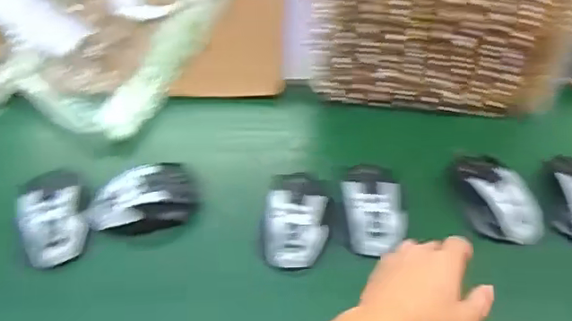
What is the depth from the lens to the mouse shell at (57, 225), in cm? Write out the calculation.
Edge pixels: (52, 170), (52, 268)
Actual size parallel to the image plane ≈ 10.5 cm
Size in pixels = 268 - 170 = 98 px
Focal length ≈ 560 px
Distance from the camera = focal length * actual size / size in pixels = 560 * 10.5 / 98 = 60.0 cm
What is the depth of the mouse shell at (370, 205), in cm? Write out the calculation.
Edge pixels: (364, 164), (379, 257)
Actual size parallel to the image plane ≈ 10.3 cm
Size in pixels = sqrt((379 - 364)^2 + (257 - 164)^2) = 94 px
Distance from the camera = focal length * actual size / size in pixels = 560 * 10.3 / 94 = 61.4 cm
